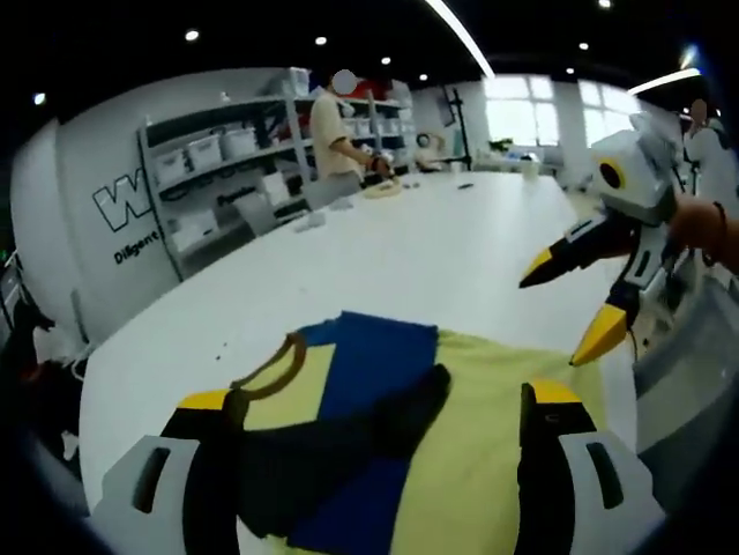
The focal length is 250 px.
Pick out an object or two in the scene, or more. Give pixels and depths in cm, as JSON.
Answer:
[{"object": "person", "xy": [335, 133], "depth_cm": 128.8}, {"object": "garment", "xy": [381, 393], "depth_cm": 25.0}]

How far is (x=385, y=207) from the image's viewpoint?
1002 mm

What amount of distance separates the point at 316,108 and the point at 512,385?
1.682m

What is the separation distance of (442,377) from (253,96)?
3426 mm

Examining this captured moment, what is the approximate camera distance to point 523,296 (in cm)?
34.7

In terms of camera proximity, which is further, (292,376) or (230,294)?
(230,294)

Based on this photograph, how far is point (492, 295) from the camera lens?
0.368 metres

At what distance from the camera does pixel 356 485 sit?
0.159 m

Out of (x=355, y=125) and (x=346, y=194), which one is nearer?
(x=346, y=194)

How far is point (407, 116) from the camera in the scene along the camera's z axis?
13.610ft

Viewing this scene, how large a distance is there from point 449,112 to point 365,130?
191.1cm

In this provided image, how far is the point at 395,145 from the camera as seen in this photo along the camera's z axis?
4269mm

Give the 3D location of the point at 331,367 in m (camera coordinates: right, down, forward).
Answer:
(-0.055, 0.116, 0.299)

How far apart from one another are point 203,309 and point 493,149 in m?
4.075

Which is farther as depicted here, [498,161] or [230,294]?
[498,161]

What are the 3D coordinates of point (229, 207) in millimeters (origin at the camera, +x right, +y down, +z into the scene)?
(-1598, -763, 2284)

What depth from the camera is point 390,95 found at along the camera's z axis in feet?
12.756

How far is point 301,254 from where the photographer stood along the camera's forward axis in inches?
26.85
